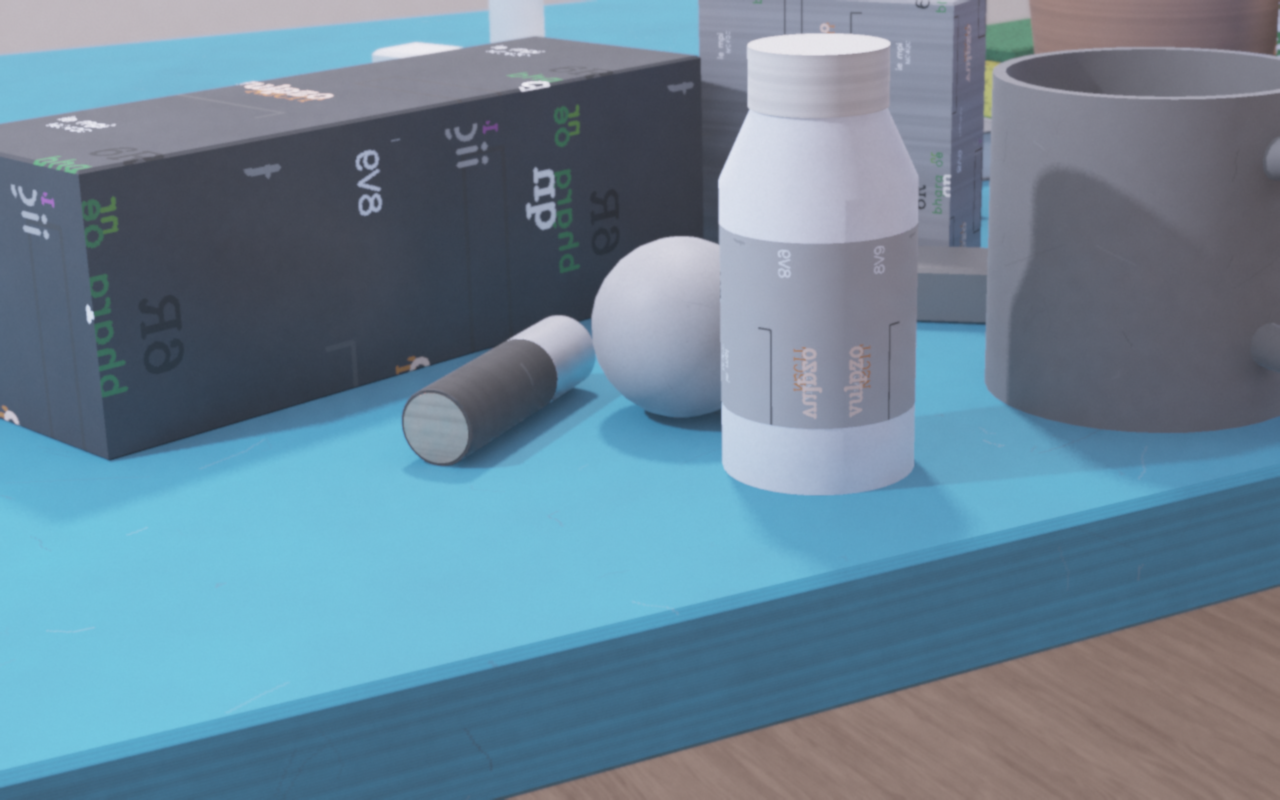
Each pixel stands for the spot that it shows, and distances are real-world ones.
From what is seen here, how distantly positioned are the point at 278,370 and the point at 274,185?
0.045 meters

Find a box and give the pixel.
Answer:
[325,229]

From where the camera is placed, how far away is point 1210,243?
0.477m

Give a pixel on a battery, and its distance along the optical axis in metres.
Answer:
(497,390), 0.487 metres

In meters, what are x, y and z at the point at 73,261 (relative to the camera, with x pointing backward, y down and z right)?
(-0.478, -0.031, -0.127)

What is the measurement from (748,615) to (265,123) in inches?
7.53

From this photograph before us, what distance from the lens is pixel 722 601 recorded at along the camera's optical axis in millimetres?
405

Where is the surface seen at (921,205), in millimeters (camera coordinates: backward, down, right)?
(-605, -55, 80)

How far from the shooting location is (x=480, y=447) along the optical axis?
1.592 feet

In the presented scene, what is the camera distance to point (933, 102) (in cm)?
59.4

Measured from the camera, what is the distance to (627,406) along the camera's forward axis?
519 millimetres

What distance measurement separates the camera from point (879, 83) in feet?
1.452

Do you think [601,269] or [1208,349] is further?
[601,269]

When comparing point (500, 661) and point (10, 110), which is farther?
point (10, 110)

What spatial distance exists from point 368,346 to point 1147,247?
19.3 centimetres

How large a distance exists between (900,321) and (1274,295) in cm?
9.7

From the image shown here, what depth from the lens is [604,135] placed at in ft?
1.918

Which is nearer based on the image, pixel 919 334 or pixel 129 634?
pixel 129 634

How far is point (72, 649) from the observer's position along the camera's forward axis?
1.279ft
